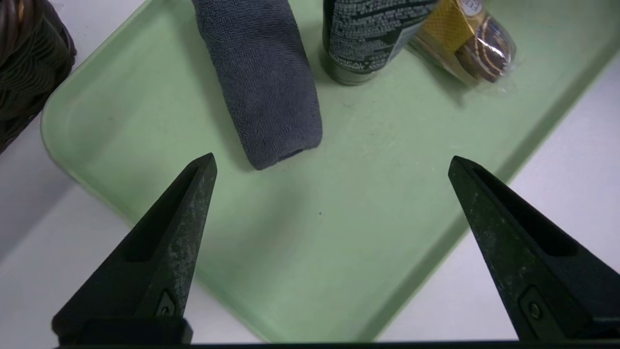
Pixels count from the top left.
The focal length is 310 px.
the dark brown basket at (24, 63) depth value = 15.4 cm
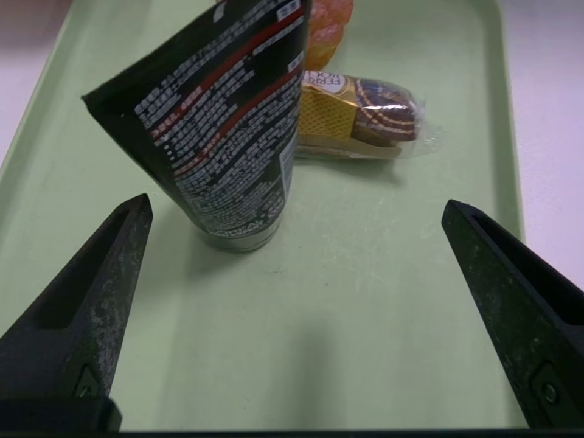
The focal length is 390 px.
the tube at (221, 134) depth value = 10.9 cm
